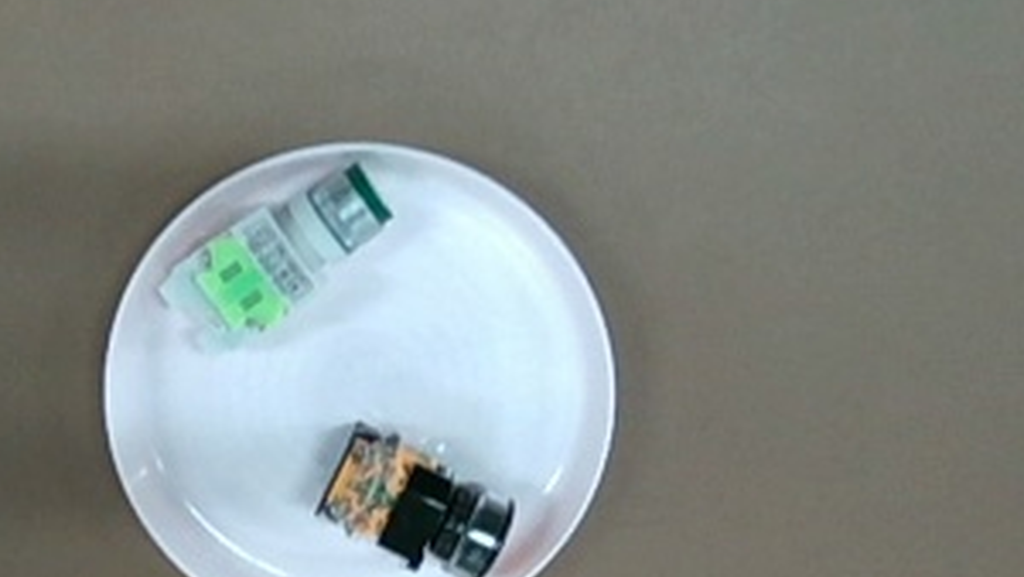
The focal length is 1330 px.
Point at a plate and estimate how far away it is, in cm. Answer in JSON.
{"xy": [459, 336], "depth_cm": 48.8}
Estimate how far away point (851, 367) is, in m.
0.495
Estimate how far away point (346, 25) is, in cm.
46.0
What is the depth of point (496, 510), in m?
0.484
